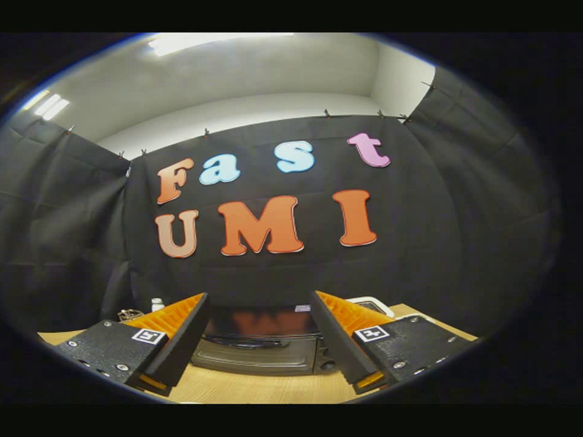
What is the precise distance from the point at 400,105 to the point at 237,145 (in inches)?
78.85

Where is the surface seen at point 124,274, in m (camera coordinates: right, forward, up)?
(-1.068, 0.903, -0.418)

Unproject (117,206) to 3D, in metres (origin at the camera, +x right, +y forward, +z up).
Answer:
(-1.130, 0.935, 0.113)

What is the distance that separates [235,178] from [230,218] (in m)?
0.246

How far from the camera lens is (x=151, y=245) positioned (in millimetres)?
980

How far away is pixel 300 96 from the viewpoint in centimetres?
186.2

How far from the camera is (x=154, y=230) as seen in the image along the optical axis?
100.0 cm

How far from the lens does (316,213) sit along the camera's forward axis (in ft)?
3.131

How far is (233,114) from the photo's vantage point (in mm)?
1748

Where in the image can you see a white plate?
(376,301)

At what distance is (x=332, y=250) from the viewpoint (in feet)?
3.024

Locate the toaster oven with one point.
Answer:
[255, 355]

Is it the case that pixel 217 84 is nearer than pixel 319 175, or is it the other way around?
pixel 319 175

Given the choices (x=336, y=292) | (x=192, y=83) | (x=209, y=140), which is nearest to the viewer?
(x=336, y=292)

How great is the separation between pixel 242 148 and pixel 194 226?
57.1cm

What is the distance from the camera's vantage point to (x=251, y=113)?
5.765 feet

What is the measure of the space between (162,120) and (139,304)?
7.369 ft

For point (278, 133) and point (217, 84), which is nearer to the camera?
point (278, 133)

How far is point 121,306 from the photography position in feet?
2.672
